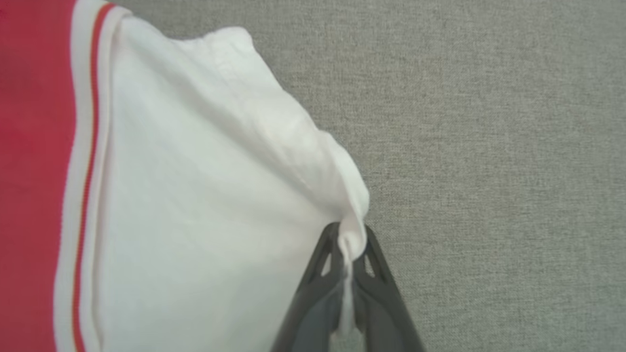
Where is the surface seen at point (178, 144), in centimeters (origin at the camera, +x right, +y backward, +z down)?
(-5.3, -13.6, -1.2)

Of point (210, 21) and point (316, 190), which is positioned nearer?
point (316, 190)

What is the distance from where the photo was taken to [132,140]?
0.452ft

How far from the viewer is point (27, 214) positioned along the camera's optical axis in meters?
0.134

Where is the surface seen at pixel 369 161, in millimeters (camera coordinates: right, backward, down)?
(26, -154, -7)

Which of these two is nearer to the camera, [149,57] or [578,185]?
[149,57]

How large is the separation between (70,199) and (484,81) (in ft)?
0.637

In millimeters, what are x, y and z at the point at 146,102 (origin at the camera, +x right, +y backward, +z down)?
(-65, -137, -29)

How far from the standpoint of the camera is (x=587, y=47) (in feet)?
0.593

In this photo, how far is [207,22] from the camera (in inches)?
6.46

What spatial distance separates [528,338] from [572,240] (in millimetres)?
54

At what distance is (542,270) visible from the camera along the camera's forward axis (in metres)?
0.150

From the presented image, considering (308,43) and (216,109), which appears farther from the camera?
(308,43)

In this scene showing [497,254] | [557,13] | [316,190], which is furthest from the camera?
[557,13]

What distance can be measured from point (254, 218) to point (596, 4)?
9.22 inches

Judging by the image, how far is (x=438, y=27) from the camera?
0.568 ft

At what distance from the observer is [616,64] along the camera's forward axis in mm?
180

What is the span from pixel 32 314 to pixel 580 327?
0.781 feet

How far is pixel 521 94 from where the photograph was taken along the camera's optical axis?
0.553 ft

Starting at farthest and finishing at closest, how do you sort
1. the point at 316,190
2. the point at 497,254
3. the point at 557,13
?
the point at 557,13
the point at 497,254
the point at 316,190

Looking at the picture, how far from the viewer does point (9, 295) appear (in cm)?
12.5

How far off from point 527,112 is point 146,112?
0.179 metres
